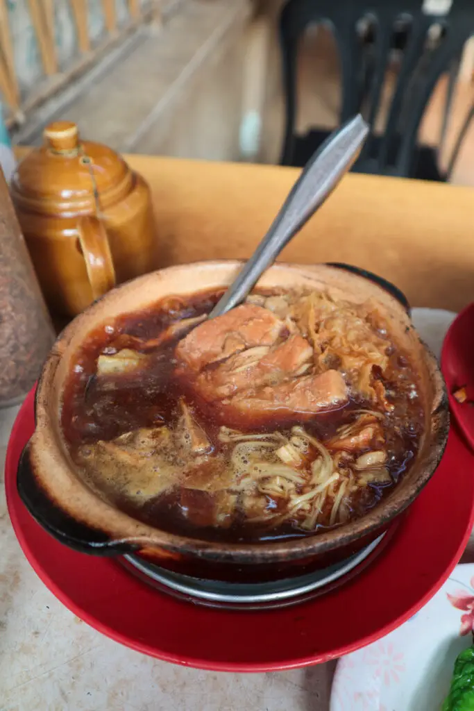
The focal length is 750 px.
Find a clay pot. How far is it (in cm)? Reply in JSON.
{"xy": [206, 557], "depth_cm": 30.7}
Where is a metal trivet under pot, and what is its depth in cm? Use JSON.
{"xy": [247, 591], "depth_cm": 34.6}
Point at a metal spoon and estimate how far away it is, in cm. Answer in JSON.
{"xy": [298, 206], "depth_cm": 43.0}
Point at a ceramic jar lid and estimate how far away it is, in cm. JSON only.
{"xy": [69, 175], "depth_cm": 45.1}
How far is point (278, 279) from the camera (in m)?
0.459
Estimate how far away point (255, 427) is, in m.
0.382
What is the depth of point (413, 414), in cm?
38.3
